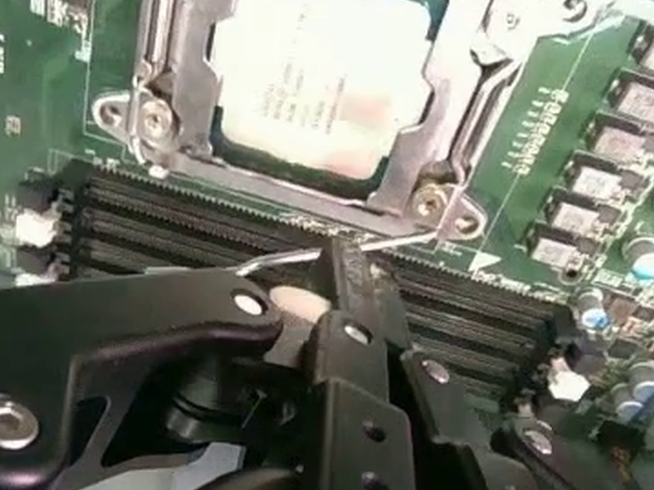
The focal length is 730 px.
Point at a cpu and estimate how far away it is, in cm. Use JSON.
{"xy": [315, 61], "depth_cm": 16.0}
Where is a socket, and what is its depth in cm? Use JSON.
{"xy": [176, 42], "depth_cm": 16.3}
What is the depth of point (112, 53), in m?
0.17
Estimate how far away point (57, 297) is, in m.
0.09
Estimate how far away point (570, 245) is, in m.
0.18
